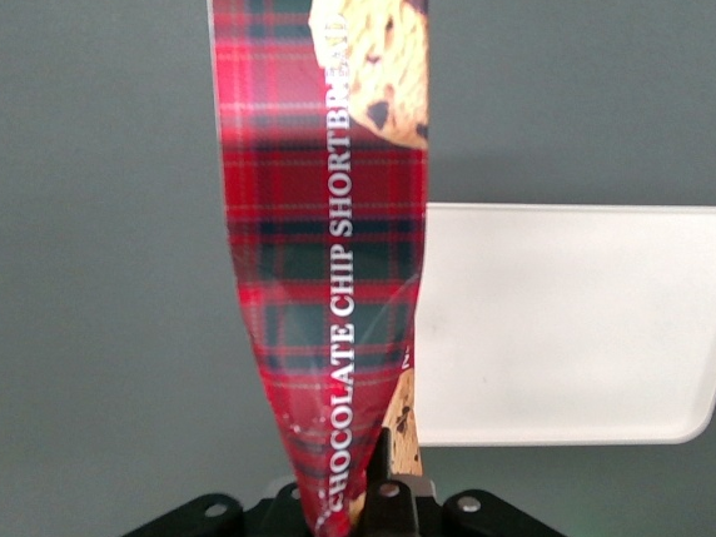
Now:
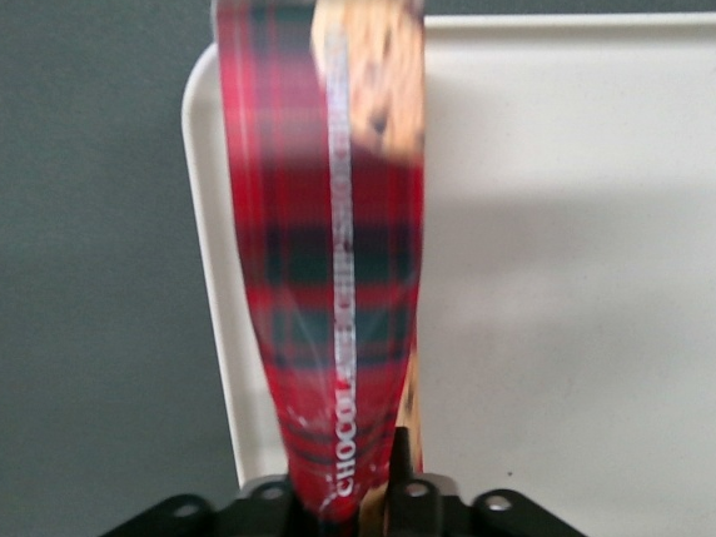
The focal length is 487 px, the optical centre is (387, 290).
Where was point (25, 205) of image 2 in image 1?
hidden
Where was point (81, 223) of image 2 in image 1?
hidden
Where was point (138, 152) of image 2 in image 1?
hidden
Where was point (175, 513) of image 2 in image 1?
on the gripper
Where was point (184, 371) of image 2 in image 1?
hidden
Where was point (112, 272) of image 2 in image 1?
hidden
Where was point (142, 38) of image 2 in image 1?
hidden
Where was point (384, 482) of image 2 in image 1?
on the gripper
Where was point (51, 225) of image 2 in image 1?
hidden
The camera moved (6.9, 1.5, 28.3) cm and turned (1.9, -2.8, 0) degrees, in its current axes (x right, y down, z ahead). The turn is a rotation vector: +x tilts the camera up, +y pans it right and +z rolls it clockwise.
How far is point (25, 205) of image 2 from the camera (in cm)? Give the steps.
Match in image 1: hidden, so can't triangulate
Estimated depth ≈ 19.1 cm
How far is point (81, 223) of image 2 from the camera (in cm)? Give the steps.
Match in image 1: hidden, so can't triangulate
Estimated depth ≈ 19.3 cm
